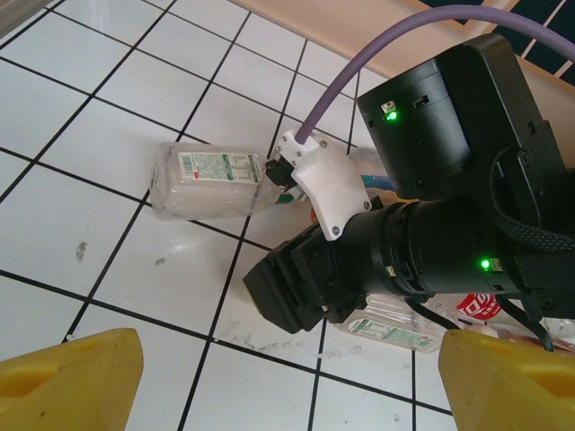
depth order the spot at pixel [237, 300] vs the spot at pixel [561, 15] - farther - The spot at pixel [561, 15].
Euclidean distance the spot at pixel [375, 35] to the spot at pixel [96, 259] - 54.9 centimetres.
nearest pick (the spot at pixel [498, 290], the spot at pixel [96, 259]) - The spot at pixel [498, 290].
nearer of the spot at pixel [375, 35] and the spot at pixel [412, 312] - The spot at pixel [412, 312].
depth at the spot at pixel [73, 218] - 30.3 centimetres.
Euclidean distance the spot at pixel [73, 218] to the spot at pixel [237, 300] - 15.8 centimetres.
